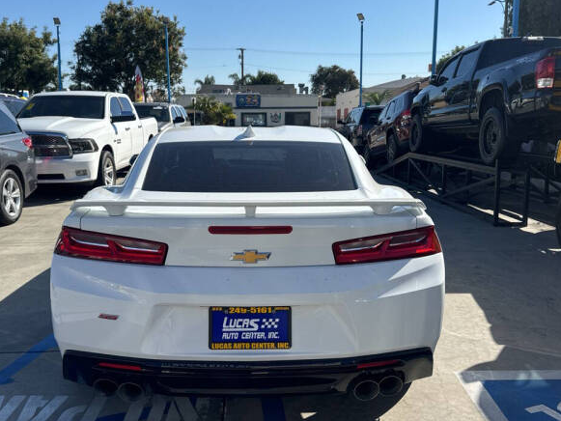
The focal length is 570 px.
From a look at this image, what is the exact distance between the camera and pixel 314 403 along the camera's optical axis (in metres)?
3.35

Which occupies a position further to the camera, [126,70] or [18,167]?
[126,70]

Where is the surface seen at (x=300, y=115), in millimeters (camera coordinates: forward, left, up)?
(66533, -2344, 11094)

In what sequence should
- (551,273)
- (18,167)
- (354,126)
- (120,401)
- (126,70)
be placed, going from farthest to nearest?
(126,70)
(354,126)
(18,167)
(551,273)
(120,401)

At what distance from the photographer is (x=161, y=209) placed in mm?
2742

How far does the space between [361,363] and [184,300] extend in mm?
845

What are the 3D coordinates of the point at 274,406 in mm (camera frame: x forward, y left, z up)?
(3325, 35, -1139)

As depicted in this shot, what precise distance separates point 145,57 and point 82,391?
42.7 metres

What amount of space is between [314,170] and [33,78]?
150 ft

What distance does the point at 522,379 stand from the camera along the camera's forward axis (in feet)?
11.9

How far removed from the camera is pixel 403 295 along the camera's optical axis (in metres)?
2.63

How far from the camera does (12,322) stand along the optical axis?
4460 millimetres

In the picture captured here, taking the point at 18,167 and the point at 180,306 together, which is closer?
the point at 180,306

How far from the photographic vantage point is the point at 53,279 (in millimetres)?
2694

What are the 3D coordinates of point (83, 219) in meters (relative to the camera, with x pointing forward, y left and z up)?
(2.69, 0.94, -0.04)

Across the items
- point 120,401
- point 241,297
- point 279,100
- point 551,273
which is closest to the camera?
point 241,297

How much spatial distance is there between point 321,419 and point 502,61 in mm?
7179

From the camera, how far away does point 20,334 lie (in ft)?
13.9

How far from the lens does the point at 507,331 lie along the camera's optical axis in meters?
4.42

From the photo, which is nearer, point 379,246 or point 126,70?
point 379,246

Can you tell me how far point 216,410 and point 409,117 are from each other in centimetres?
1040

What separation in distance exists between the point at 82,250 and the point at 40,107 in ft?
33.5

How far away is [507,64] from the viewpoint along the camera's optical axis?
7.73m
